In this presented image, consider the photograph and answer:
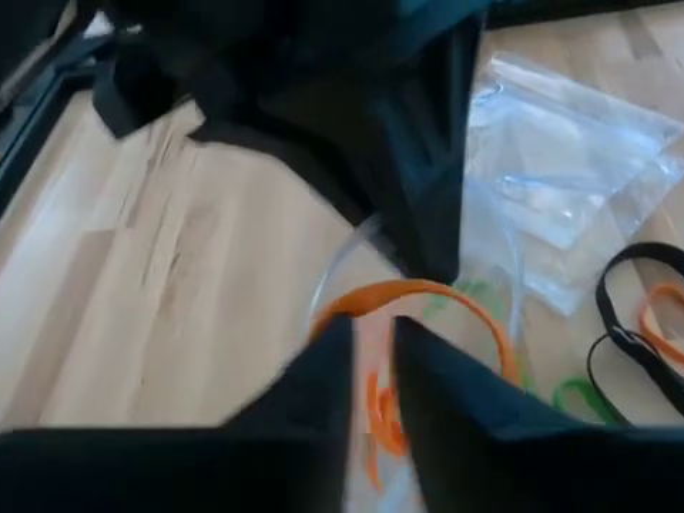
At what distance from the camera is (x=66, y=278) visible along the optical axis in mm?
353

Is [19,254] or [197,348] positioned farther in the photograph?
[19,254]

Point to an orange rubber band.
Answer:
[425,302]

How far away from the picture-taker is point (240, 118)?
0.386 feet

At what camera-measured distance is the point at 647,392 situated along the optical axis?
0.237 metres

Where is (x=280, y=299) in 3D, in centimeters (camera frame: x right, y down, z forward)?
(-4.2, 2.9, 30.9)

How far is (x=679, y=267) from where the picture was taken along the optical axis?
0.271 meters

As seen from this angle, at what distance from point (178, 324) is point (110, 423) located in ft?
0.238

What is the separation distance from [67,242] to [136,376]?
15.4 centimetres

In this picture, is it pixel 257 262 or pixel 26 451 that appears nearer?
pixel 26 451

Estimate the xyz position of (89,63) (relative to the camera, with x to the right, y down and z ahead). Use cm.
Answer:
(-28.5, -21.7, 51.3)

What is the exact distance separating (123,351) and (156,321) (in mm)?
28

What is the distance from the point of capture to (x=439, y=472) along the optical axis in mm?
74

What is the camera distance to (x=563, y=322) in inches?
10.48

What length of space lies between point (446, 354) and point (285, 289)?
0.778 feet

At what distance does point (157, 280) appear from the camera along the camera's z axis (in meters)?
0.337

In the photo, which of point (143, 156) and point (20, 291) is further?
point (143, 156)

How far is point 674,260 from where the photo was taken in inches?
10.73
